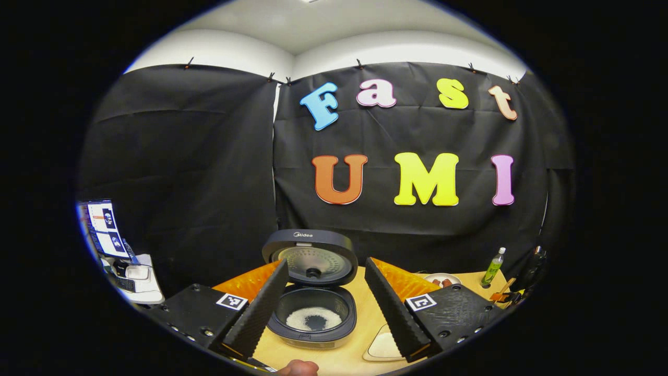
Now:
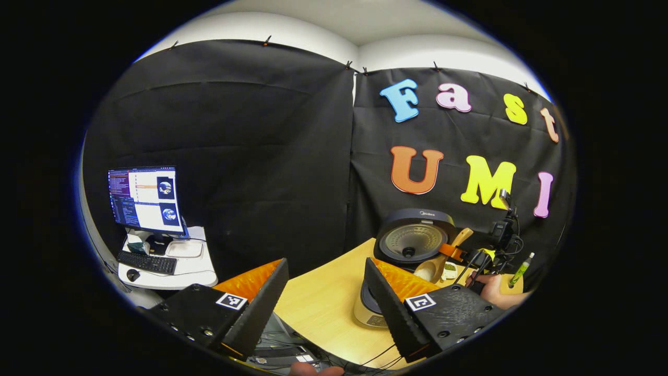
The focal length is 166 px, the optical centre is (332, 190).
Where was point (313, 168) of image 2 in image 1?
[235, 189]
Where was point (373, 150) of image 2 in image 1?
[295, 164]
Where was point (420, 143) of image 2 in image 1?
[342, 149]
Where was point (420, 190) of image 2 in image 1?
[347, 200]
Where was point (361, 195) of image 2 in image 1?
[291, 210]
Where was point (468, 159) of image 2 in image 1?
[397, 157]
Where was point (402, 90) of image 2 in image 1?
[321, 95]
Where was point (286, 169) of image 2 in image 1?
[209, 194]
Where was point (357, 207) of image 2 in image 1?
[289, 223]
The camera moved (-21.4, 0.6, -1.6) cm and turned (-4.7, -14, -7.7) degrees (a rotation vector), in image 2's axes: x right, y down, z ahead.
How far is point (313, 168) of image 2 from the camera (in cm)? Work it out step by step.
In image 1: (235, 189)
Lens distortion: too large to triangulate
Depth ~ 95.2 cm
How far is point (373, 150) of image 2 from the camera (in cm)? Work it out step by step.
In image 1: (295, 164)
Lens distortion: too large to triangulate
Depth ~ 102.1 cm
